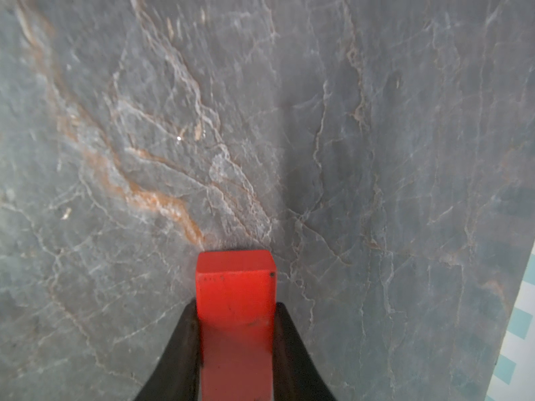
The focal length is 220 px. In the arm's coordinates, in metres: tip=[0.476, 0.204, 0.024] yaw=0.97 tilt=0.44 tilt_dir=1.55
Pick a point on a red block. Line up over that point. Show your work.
Red block: at (236, 278)
Spot straight below the gripper: (238, 322)
Gap right in the image: about -0.004 m
Gap up in the image: about 0.026 m
Image right, in the arm's axes = (cos(yaw), sin(yaw)) = (cos(0.97), sin(0.97)) = (0.565, 0.825)
Image up, in the arm's axes = (-sin(yaw), cos(yaw)) = (-0.825, 0.565)
Move = gap right * image right + gap up * image up = -0.004 * (0.565, 0.825) + 0.026 * (-0.825, 0.565) = (-0.024, 0.011) m
Target = tip + move = (0.476, 0.204) + (-0.024, 0.011) = (0.452, 0.215) m
Distance to move = sqrt((-0.024)^2 + 0.011^2) = 0.026 m
Lined up before moving (within 0.02 m)? 0.026 >= 0.02, so no
